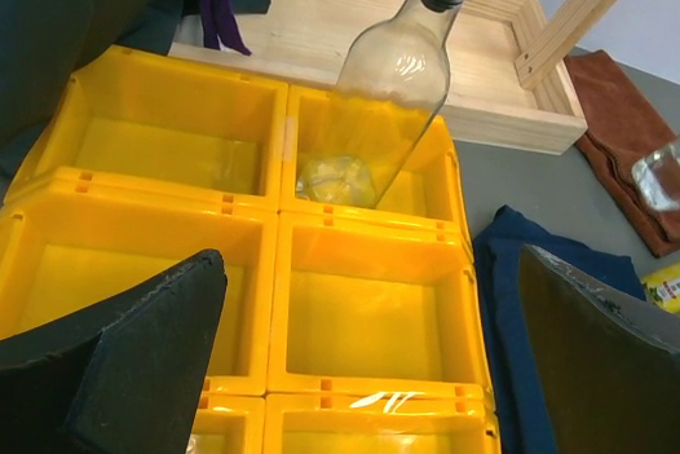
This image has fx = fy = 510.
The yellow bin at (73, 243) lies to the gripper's left.
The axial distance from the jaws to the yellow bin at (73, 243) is 12.0 cm.
